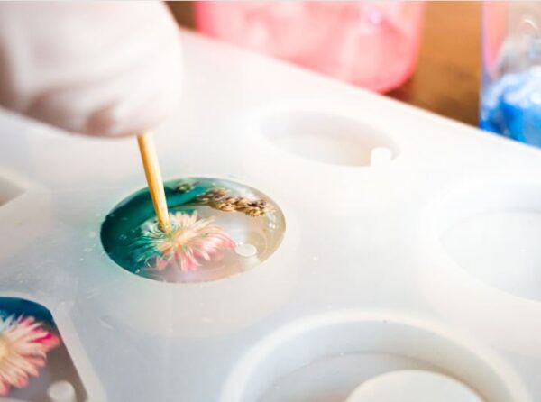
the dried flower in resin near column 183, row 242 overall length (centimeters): 2
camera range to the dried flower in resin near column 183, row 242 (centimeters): 21
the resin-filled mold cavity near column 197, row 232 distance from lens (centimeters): 21
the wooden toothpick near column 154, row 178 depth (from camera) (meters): 0.20
